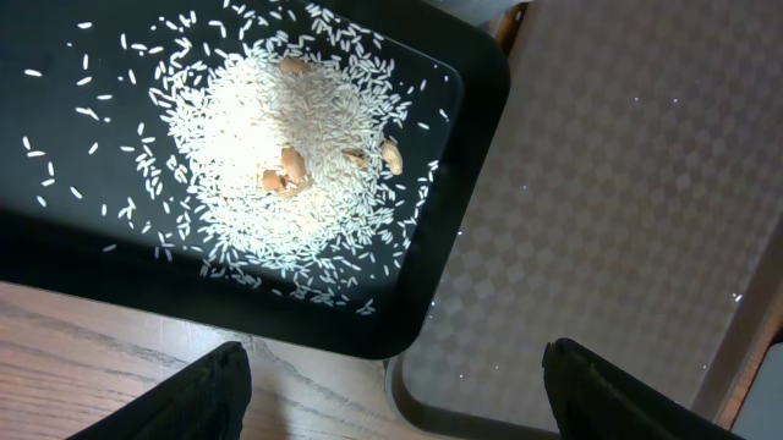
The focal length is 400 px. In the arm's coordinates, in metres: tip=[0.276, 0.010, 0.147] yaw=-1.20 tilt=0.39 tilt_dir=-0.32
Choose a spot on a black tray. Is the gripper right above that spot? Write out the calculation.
Black tray: pixel (55, 237)
Going straight down, the gripper lands at: (329, 235)
Gap right in the image ≈ -0.145 m
Gap up in the image ≈ 0.004 m
Image right, in the arm's axes = (cos(yaw), sin(yaw)) = (cos(-1.20), sin(-1.20)) = (0.362, -0.932)
Image up, in the arm's axes = (-sin(yaw), cos(yaw)) = (0.932, 0.362)
Move = gap right × image right + gap up × image up = -0.145 × (0.362, -0.932) + 0.004 × (0.932, 0.362) = (-0.049, 0.137) m
Goal = tip + move = (0.276, 0.010) + (-0.049, 0.137) = (0.227, 0.147) m
Distance to move = √((-0.049)² + 0.137²) = 0.145 m
Lined up (within 0.02 m)? 0.145 ≥ 0.02, so no
